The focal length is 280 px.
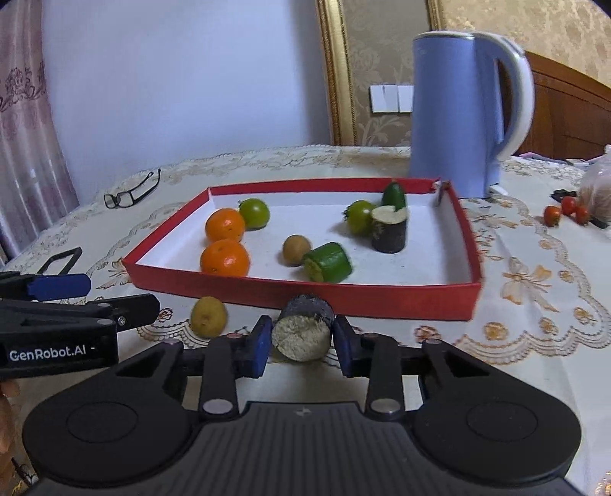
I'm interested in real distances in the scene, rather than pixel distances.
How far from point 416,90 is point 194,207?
34.7 cm

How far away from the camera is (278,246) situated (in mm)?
288

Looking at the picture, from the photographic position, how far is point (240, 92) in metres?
0.854

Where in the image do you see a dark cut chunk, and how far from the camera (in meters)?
[304, 328], 0.134 meters

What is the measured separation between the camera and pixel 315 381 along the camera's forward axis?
16.0 cm

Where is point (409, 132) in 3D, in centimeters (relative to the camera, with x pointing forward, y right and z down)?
(81.6, 34.7, -39.5)

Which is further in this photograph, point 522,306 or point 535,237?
point 535,237

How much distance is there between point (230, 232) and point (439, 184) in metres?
0.243

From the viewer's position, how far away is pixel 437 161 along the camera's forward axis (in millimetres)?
338

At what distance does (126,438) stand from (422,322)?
0.187 meters

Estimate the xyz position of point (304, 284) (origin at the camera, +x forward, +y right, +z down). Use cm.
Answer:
(18.7, 0.2, 2.0)

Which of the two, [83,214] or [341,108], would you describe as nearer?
[83,214]

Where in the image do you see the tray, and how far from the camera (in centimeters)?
(382, 301), 18.1 centimeters

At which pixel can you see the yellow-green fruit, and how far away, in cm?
[207,316], 18.8 cm

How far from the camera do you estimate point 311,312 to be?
0.445ft

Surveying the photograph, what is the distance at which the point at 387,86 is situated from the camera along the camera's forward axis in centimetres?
73.9

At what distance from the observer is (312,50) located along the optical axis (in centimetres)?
76.3

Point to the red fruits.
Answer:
(568, 203)

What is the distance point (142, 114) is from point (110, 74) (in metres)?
0.256

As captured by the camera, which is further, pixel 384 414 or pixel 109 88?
pixel 109 88

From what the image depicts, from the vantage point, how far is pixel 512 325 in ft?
0.530
